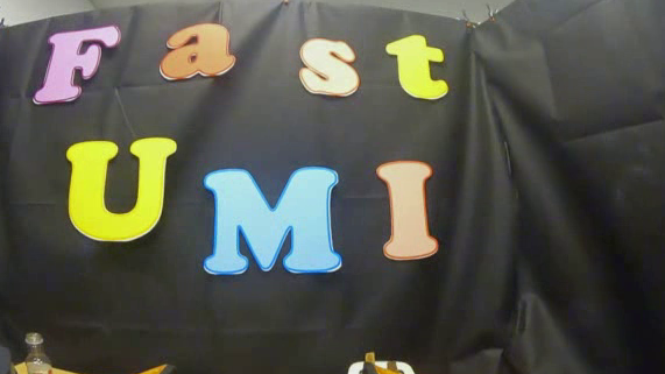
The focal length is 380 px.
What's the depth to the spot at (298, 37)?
approx. 121.3 cm

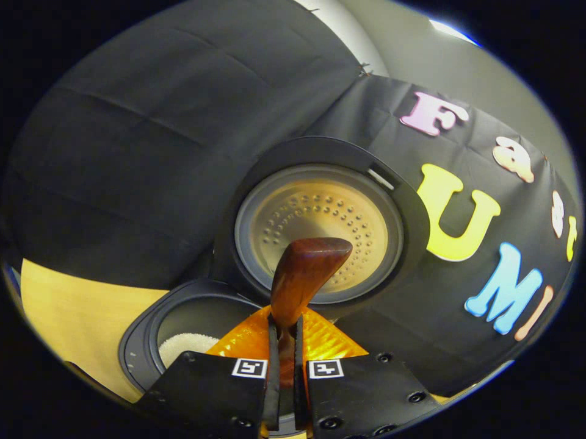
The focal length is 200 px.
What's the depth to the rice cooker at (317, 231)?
approx. 23.1 cm

